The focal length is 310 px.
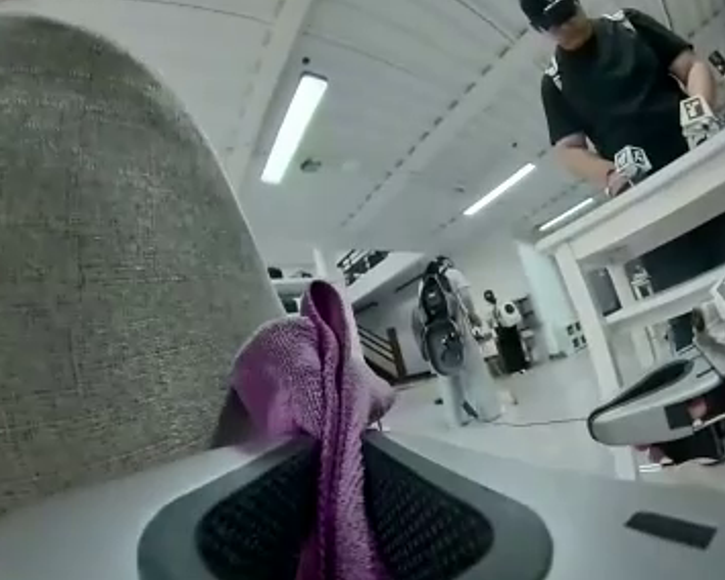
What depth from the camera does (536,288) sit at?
551.9 cm

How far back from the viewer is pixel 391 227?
5.131 meters

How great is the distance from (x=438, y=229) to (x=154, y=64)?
5.118 meters

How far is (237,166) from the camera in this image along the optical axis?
2.712 m

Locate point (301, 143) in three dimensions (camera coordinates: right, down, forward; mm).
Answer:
(-601, -1478, 2881)

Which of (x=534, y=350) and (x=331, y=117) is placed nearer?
(x=331, y=117)

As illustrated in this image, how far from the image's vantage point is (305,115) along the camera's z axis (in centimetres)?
211.8

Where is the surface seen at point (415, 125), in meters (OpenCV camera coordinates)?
(0.592, -1.752, 3.054)

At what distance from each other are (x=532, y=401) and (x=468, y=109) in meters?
2.928

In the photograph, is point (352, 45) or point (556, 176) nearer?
point (352, 45)

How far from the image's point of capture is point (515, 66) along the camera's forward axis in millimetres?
2341

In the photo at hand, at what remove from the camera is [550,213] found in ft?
19.394

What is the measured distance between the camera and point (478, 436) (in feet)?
6.991

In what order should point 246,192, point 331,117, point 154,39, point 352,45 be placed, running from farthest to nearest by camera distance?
point 246,192 → point 331,117 → point 352,45 → point 154,39

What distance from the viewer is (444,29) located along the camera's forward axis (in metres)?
2.003

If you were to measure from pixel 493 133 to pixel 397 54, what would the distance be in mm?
1828

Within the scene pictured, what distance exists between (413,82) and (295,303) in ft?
8.916

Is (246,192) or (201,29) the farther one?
(246,192)

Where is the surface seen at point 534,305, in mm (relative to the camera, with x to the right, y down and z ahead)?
(3220, 301, 5482)

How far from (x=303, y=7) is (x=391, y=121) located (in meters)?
1.569

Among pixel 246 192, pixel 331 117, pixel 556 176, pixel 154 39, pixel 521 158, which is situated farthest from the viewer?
pixel 556 176

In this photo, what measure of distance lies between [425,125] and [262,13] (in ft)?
6.657

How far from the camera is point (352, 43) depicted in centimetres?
197.5
